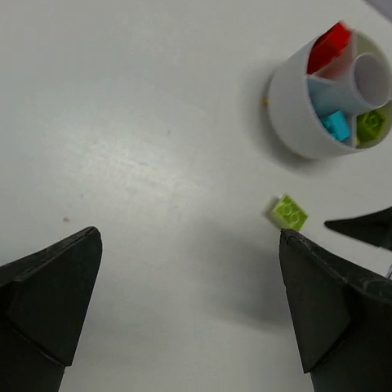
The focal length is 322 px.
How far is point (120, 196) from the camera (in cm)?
36.1
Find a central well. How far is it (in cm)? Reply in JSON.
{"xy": [373, 77], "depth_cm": 37.6}
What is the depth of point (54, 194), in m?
0.34
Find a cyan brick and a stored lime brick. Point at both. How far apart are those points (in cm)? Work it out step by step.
Cyan brick: pixel (335, 127), depth ≈ 36.6 cm
Stored lime brick: pixel (370, 124), depth ≈ 40.2 cm
Gap in the image plane ≈ 6.1 cm
Depth gap = 40.2 - 36.6 = 3.6 cm
Distance = √(gap in the image plane² + depth gap²) = √(6.1² + 3.6²) = 7.1 cm
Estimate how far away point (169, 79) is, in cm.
39.1
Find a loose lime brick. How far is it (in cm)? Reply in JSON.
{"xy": [289, 213], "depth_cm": 42.0}
